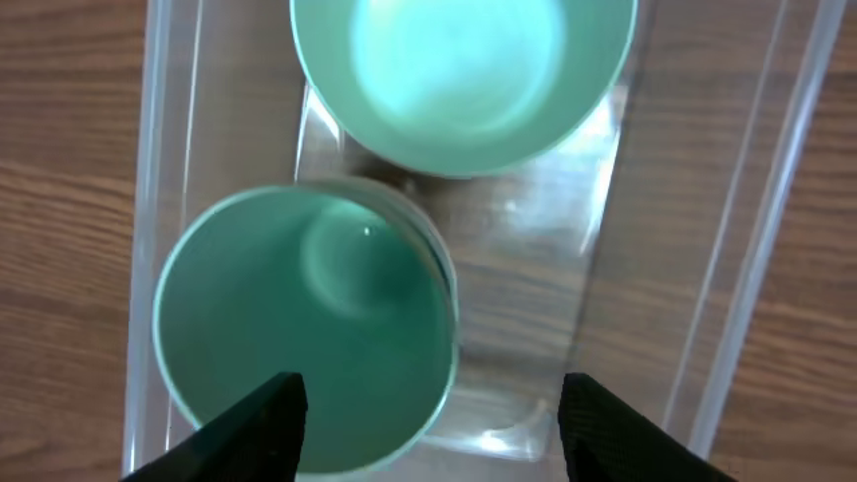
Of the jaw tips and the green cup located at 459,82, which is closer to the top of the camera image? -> The green cup located at 459,82
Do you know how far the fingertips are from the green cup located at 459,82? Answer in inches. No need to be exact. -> 6 inches
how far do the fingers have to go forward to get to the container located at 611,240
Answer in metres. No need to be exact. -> 0.13 metres
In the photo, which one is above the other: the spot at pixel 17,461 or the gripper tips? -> The gripper tips
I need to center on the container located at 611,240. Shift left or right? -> Right
